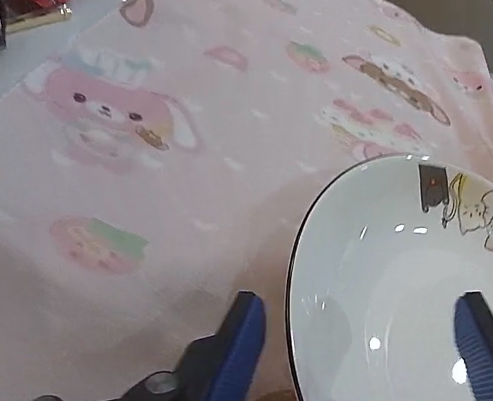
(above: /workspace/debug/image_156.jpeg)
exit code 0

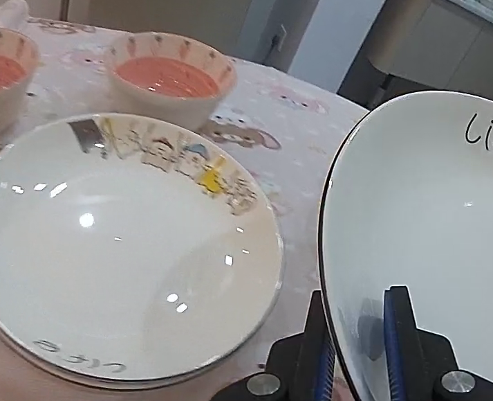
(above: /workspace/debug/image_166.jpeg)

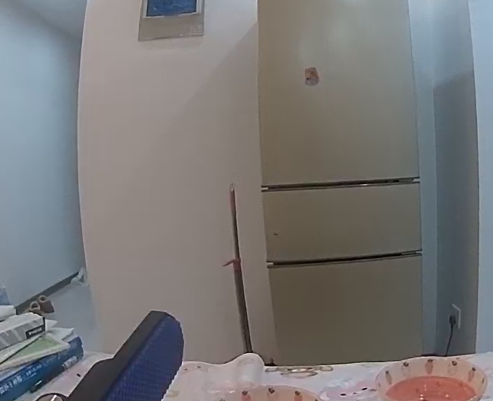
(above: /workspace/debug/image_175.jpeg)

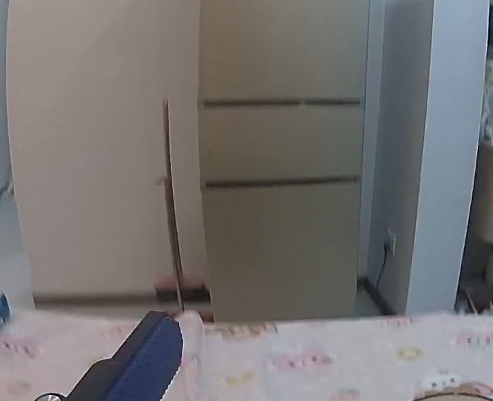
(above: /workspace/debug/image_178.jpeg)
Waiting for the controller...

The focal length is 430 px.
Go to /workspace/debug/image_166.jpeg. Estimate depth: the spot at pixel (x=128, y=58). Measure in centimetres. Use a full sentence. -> The depth of the spot at pixel (x=128, y=58) is 38.1 centimetres.
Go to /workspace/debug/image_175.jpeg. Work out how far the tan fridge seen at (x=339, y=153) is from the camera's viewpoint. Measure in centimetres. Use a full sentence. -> The camera depth at the tan fridge seen at (x=339, y=153) is 131.1 centimetres.
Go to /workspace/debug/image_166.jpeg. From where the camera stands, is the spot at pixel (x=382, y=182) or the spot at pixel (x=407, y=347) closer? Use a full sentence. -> When the spot at pixel (x=382, y=182) and the spot at pixel (x=407, y=347) are compared by distance to the camera, the closer is the spot at pixel (x=407, y=347).
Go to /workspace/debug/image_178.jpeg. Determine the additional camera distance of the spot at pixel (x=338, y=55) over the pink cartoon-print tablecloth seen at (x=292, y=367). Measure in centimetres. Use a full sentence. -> The distance from the camera to the spot at pixel (x=338, y=55) minus the distance to the pink cartoon-print tablecloth seen at (x=292, y=367) comes out to 72.1 centimetres.
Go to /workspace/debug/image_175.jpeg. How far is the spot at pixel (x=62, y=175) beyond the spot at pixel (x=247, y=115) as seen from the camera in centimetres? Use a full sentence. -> Behind the spot at pixel (x=247, y=115), at a greater camera distance, sits the spot at pixel (x=62, y=175), by 191.9 centimetres.
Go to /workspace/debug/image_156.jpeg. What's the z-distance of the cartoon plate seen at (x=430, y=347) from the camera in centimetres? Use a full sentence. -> The range from the camera to the cartoon plate seen at (x=430, y=347) is 16.1 centimetres.
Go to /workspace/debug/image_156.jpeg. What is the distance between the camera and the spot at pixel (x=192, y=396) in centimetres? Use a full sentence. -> The spot at pixel (x=192, y=396) lies at roughly 7.9 centimetres from the camera.
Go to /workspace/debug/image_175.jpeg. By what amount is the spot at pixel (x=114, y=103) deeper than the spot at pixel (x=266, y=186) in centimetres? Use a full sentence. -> With the spot at pixel (x=266, y=186) set to zero depth, the spot at pixel (x=114, y=103) sits at 54.1 centimetres.
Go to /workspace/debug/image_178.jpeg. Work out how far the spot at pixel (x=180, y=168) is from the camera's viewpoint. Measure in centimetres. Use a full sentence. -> The range from the camera to the spot at pixel (x=180, y=168) is 171.8 centimetres.
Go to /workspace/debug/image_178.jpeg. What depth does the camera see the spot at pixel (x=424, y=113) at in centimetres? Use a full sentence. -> The depth of the spot at pixel (x=424, y=113) is 135.4 centimetres.
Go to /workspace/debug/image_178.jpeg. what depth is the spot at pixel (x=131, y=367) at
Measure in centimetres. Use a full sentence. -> The photo places the spot at pixel (x=131, y=367) at a depth of 8.8 centimetres.
